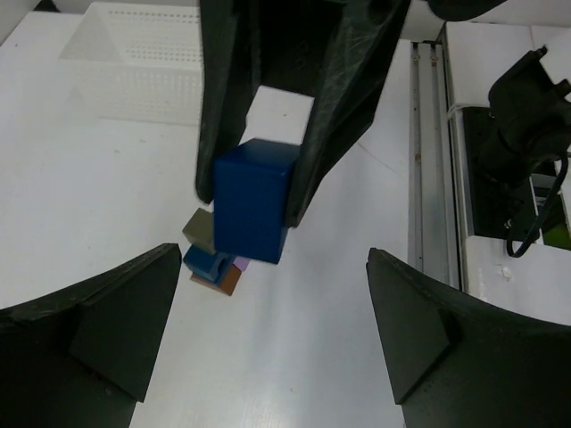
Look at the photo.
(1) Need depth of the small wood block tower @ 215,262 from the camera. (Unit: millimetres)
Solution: approx. 339 millimetres
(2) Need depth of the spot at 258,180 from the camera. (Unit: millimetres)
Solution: approx. 126 millimetres
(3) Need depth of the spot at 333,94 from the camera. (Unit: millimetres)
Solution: approx. 122 millimetres
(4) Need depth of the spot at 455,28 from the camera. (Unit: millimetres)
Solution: approx. 571 millimetres
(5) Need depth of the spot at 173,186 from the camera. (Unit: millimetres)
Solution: approx. 456 millimetres
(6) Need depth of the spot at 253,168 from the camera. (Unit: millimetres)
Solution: approx. 126 millimetres
